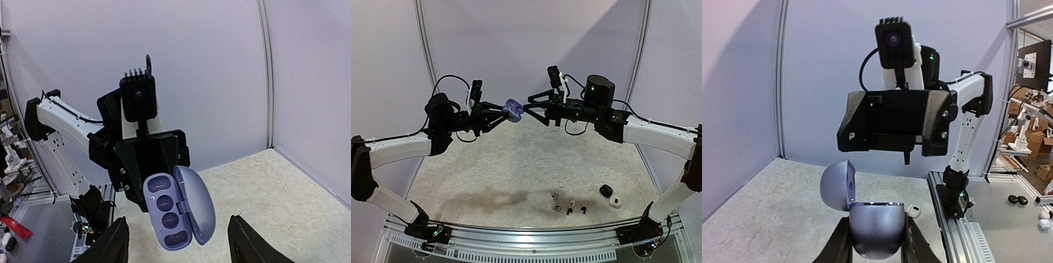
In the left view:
What is the projected distance from the fingertips to the case at [167, 211] along the approach direction, in metres?

0.030 m

what sideways move puts the gripper in line with the case at [167, 211], in metres?

Left: 0.008 m

